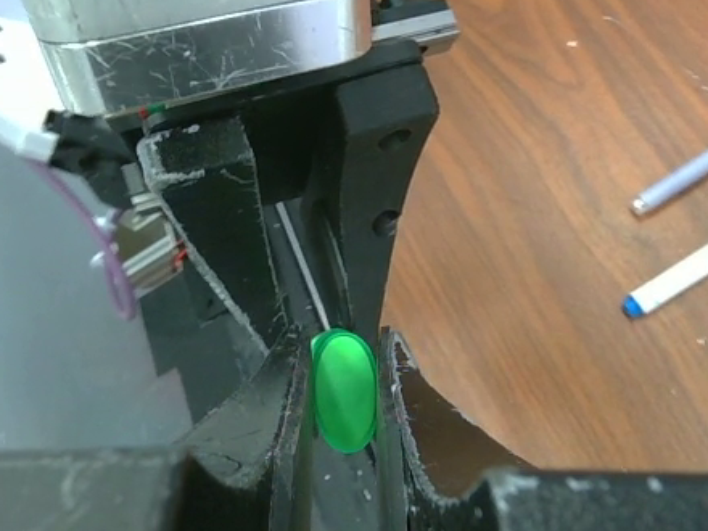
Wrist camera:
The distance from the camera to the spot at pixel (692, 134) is 36 centimetres.
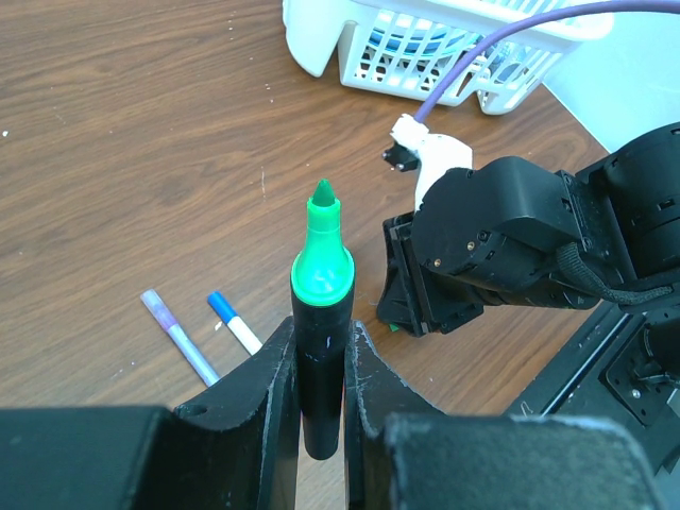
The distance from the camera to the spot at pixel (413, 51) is 52 centimetres.
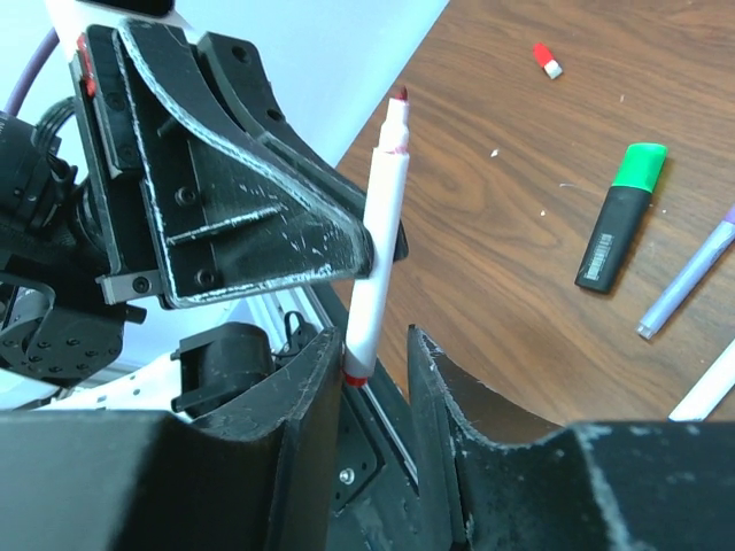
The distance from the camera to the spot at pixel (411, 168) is 49 centimetres.
